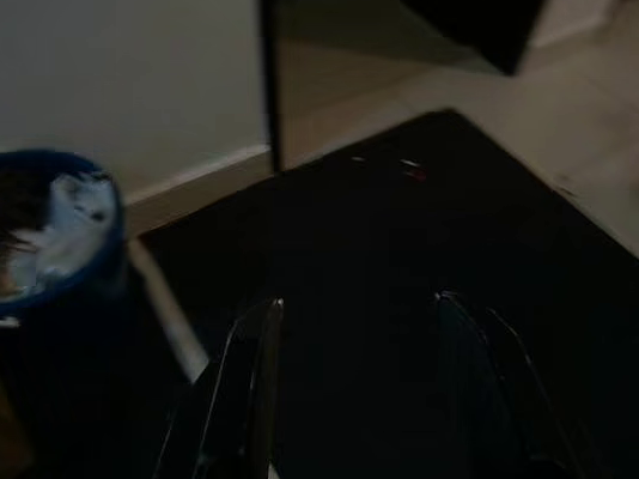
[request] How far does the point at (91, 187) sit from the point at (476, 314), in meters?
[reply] 0.768
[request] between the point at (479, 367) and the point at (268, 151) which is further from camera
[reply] point at (268, 151)
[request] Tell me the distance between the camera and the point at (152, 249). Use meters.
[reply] 1.000
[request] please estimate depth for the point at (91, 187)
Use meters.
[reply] 0.755
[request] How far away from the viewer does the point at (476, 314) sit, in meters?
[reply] 0.096
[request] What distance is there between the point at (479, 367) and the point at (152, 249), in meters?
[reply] 0.988
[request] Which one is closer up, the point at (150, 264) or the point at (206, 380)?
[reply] point at (206, 380)
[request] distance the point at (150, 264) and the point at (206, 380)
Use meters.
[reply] 0.957
